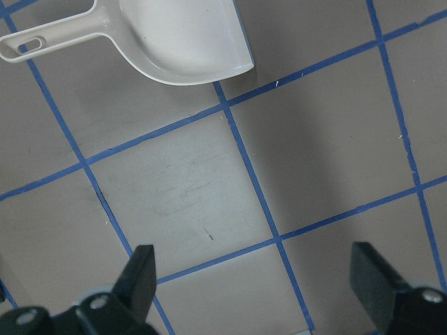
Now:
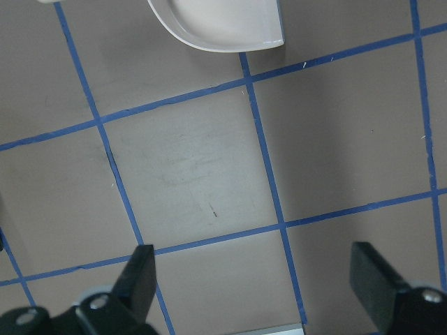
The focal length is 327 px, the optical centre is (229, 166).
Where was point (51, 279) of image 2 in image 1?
hidden
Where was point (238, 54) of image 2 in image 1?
[212, 83]
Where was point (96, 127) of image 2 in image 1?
[82, 169]
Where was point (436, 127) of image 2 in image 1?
[411, 126]
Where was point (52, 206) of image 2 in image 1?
[50, 252]
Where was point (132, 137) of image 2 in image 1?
[119, 174]
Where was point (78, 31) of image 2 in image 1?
[52, 80]
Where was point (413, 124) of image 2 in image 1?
[389, 126]
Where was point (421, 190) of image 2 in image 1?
[406, 187]
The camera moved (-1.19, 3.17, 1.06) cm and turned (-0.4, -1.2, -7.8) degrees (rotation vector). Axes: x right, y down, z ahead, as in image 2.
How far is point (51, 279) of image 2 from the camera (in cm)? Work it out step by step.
Same point in image 1: hidden, so can't triangulate
Depth ≈ 58.8 cm
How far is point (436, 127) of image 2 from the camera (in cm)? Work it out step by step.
Same point in image 1: (411, 126)
Lens distortion: small
With the camera's turn undone = (411, 126) rotated by (0.4, 1.2, 7.8) degrees = (424, 149)
Disparity in y = 149 - 127 = 22 px
Pixels from centre = 149 - 166 = -17 px
Depth = (focal length * move down - pixels from centre * move ahead) / disparity = (327 * 3.17 - (-17) * 1.06) / 22 = (1036.59 - (-18.02)) / 22 = 1054.61 / 22 = 47.9 cm
